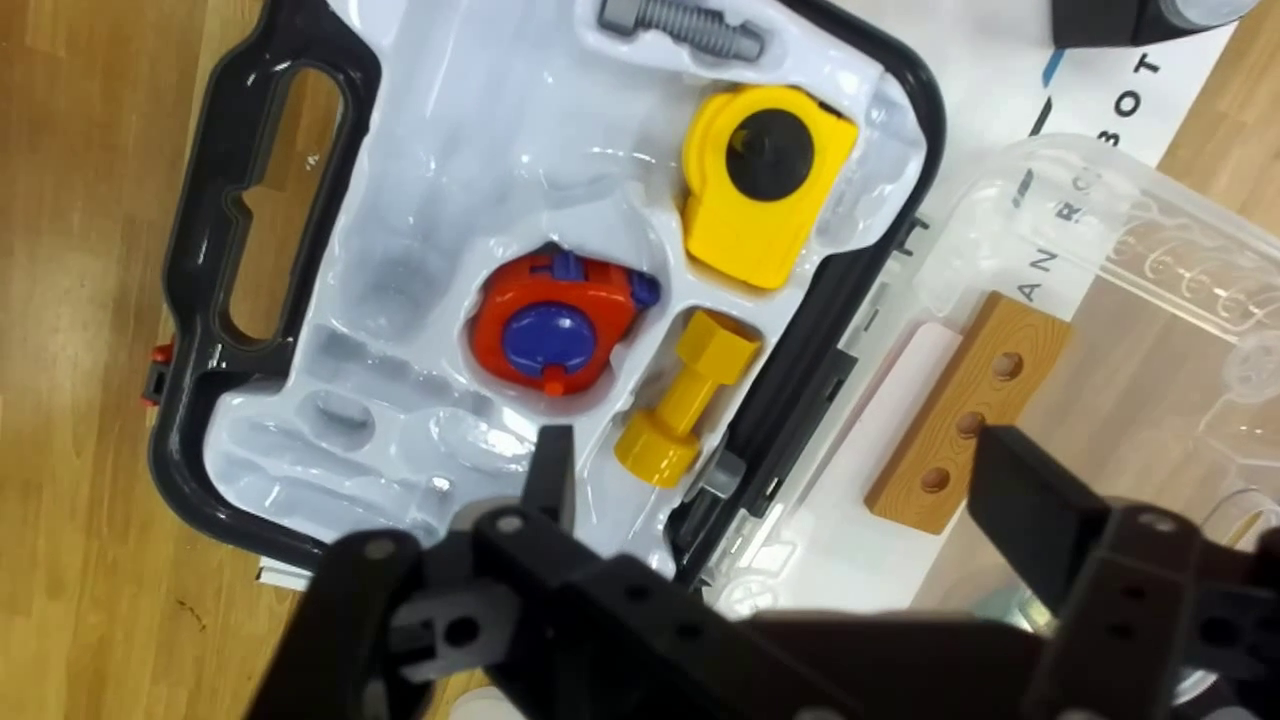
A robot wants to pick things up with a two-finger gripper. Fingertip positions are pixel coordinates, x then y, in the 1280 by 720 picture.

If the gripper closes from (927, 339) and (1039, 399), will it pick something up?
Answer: Yes

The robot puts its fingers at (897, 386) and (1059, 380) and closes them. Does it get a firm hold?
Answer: Yes

